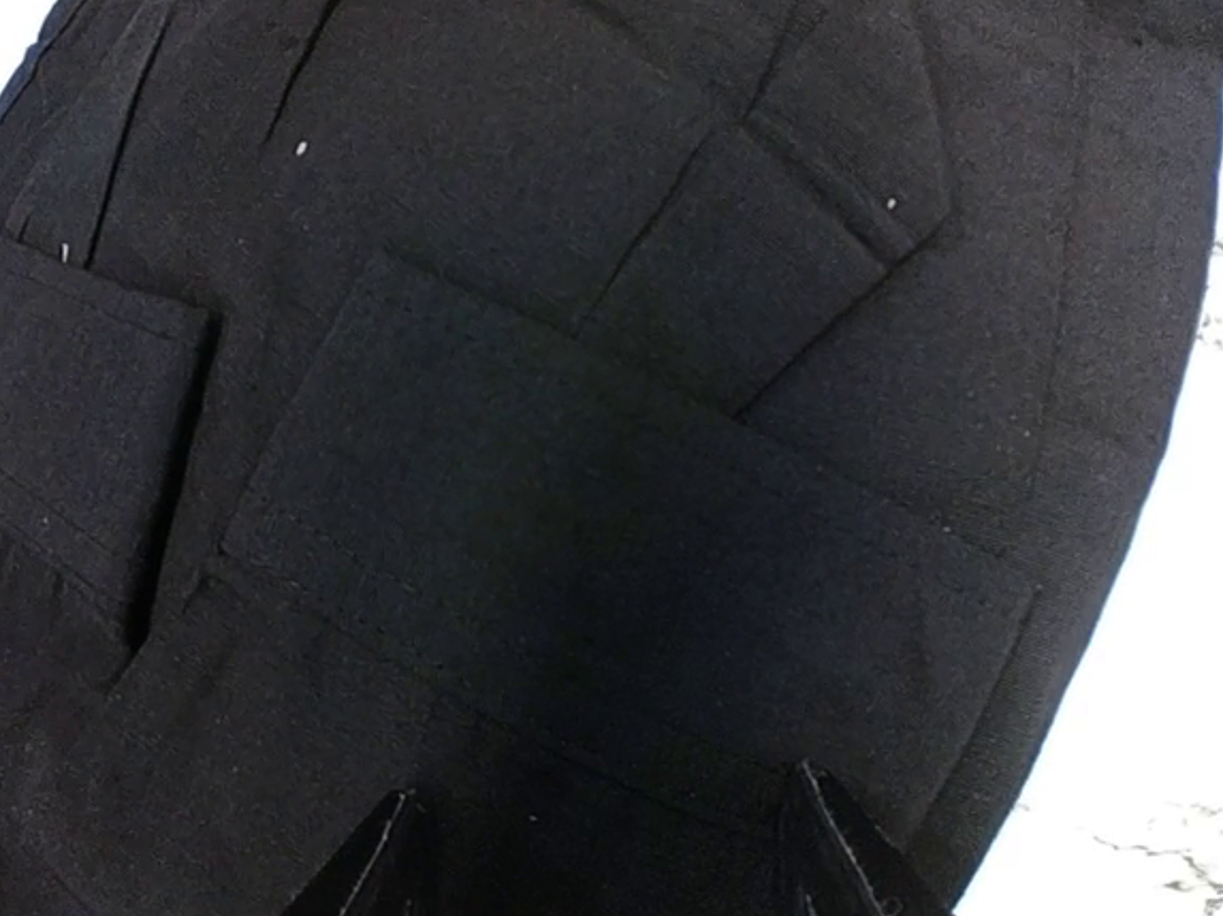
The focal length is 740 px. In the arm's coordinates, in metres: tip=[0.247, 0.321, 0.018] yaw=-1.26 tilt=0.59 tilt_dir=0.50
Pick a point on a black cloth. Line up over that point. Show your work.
Black cloth: at (556, 389)
Where the gripper would land: (606, 809)
Gap right in the image ≈ -0.007 m
Gap up in the image ≈ 0.063 m
Image right, in the arm's axes = (cos(yaw), sin(yaw)) = (cos(-1.26), sin(-1.26)) = (0.306, -0.952)
Image up, in the arm's axes = (-sin(yaw), cos(yaw)) = (0.952, 0.306)
Move = gap right × image right + gap up × image up = -0.007 × (0.306, -0.952) + 0.063 × (0.952, 0.306) = (0.058, 0.026) m
Target = tip + move = (0.247, 0.321) + (0.058, 0.026) = (0.305, 0.347) m
Distance to move = √(0.058² + 0.026²) = 0.064 m
Lined up to begin with (within 0.02 m)? 0.064 ≥ 0.02, so no
